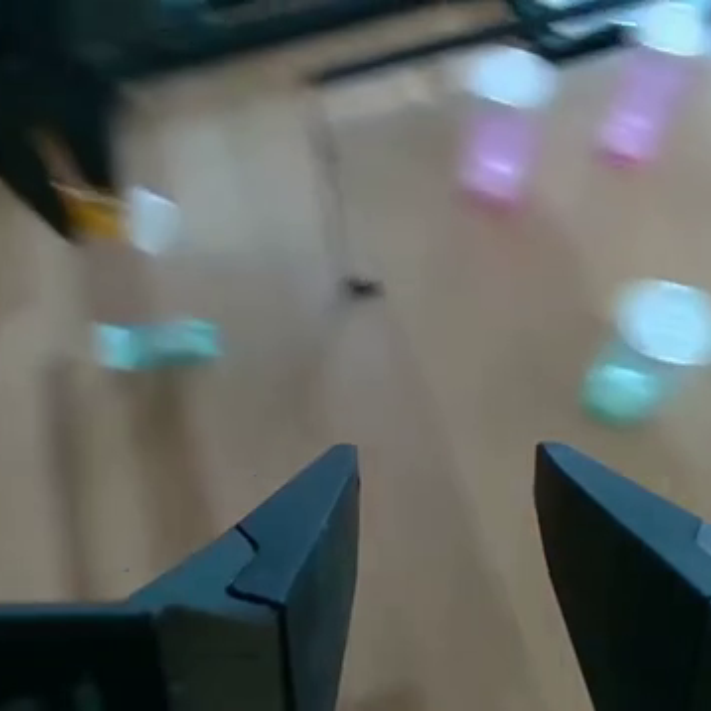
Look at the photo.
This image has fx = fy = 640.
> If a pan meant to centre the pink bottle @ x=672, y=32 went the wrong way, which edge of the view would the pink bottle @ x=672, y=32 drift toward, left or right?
right
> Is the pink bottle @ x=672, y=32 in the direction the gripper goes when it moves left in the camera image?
no
